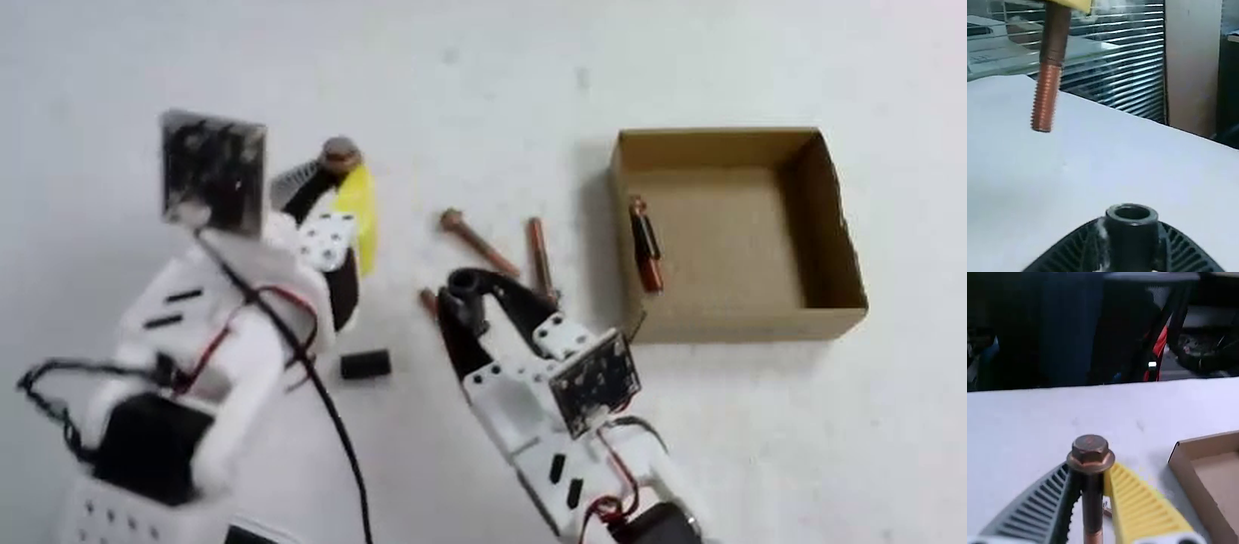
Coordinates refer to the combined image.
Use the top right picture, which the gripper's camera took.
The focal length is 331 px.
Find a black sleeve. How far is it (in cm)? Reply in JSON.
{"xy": [1128, 267], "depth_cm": 12.0}
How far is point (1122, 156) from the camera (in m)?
0.455
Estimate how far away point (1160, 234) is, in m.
0.123
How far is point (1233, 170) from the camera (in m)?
0.436
